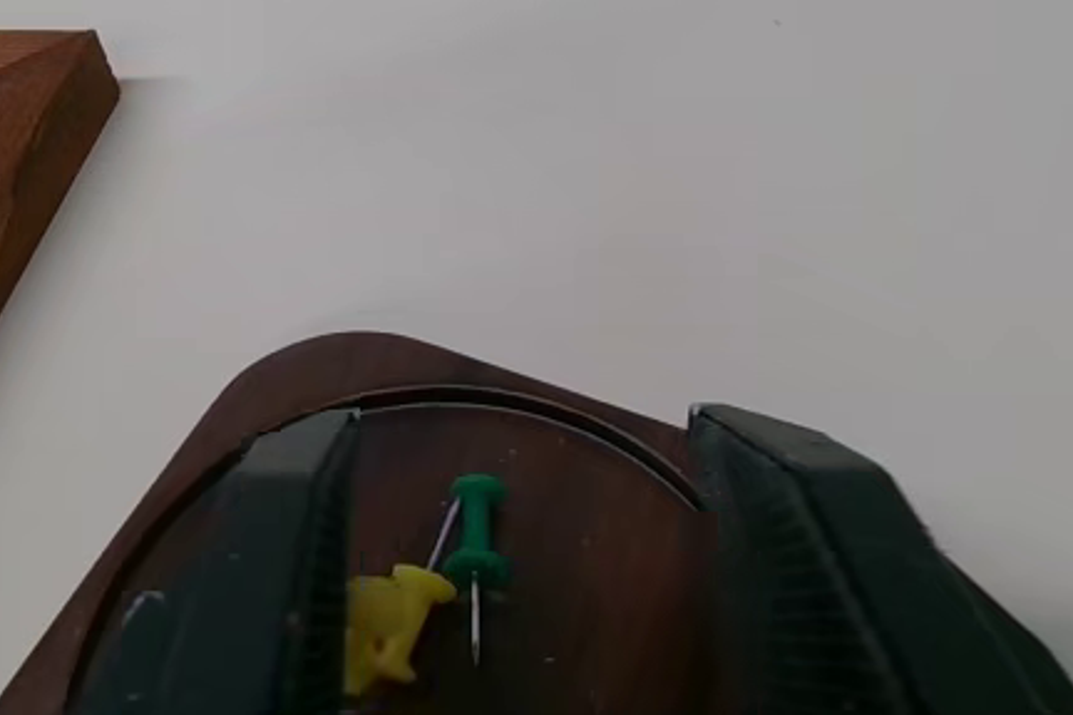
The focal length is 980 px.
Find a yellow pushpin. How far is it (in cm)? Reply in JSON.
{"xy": [386, 607], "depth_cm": 11.5}
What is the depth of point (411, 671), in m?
0.114
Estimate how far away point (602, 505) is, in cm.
12.6
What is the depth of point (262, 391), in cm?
13.7
